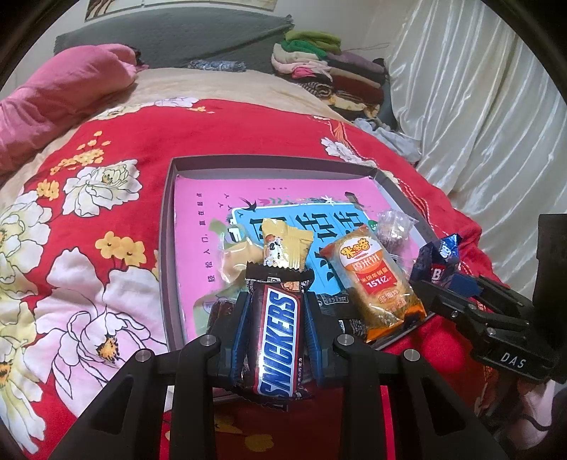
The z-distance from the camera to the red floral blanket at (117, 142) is 245 millimetres.
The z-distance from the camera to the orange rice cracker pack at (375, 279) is 147 millimetres.
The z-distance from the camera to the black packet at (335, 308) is 134 millimetres.
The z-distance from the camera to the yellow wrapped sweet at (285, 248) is 142 millimetres.
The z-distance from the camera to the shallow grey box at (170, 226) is 167 millimetres.
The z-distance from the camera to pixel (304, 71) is 1204 millimetres.
